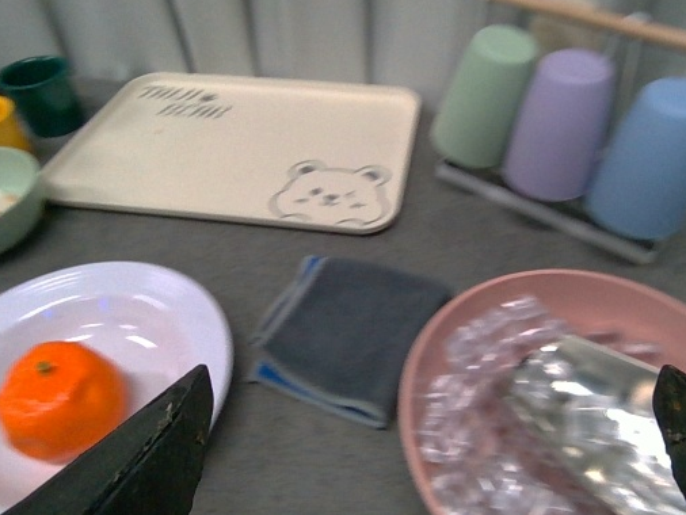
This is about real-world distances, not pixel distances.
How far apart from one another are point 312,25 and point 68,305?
1.341 feet

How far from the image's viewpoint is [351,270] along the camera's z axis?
1.490 ft

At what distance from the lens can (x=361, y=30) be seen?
634 mm

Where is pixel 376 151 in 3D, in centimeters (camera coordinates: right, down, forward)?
(3.8, -12.0, 60.9)

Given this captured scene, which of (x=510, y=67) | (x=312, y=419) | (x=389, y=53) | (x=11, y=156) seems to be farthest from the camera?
(x=389, y=53)

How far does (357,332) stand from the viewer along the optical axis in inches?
16.31

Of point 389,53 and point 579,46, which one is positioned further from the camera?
point 389,53

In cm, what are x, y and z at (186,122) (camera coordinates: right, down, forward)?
(-19.2, -16.6, 67.5)

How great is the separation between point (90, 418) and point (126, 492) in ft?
1.012

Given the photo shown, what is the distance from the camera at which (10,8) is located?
2.405 feet

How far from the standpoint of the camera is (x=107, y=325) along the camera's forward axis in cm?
44.3

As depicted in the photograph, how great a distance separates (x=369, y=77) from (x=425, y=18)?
10.9 cm

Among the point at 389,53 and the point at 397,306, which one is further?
the point at 389,53

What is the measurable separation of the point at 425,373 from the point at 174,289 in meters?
0.224

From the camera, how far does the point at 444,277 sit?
47.5 centimetres

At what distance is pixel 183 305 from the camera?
426 millimetres

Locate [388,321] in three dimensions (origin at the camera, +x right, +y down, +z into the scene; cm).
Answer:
(3.6, 5.0, 41.8)

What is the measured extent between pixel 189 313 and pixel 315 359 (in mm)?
104

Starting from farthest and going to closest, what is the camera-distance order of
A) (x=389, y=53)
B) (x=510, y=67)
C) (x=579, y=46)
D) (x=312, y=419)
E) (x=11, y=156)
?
(x=389, y=53)
(x=11, y=156)
(x=579, y=46)
(x=510, y=67)
(x=312, y=419)

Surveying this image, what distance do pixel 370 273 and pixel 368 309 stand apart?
0.120 ft

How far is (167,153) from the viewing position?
63.1 centimetres

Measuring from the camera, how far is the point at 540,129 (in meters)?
0.424

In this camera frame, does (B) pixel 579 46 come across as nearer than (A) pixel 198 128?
Yes
